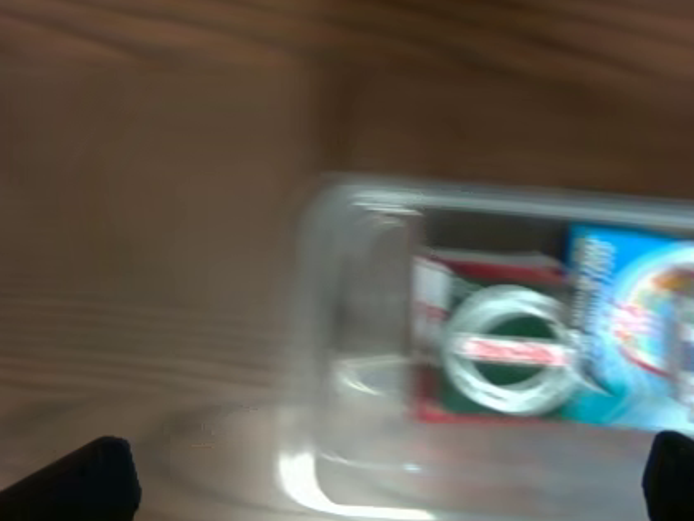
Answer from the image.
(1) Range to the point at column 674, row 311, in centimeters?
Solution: 26
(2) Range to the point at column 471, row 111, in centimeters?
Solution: 29
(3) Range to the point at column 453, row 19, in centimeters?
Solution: 28
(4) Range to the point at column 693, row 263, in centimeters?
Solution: 26
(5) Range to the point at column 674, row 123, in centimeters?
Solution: 28
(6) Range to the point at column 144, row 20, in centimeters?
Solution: 28
